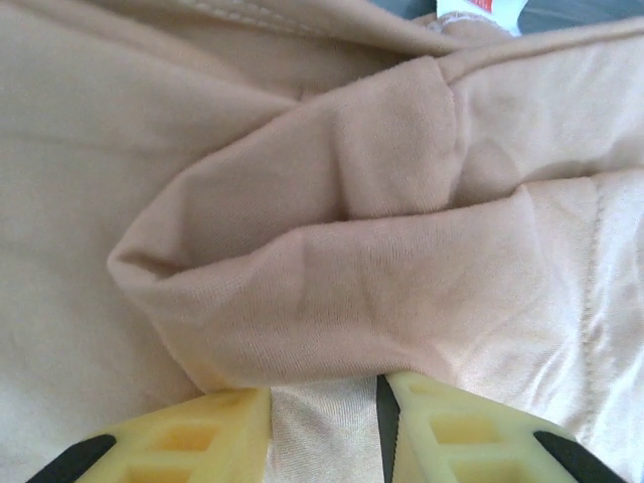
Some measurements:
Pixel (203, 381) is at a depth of 89 mm.
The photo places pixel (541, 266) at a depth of 102 mm.
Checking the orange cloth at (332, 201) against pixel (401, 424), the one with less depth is pixel (401, 424).
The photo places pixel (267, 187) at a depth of 85 mm.
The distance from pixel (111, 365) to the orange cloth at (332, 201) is 63 mm.
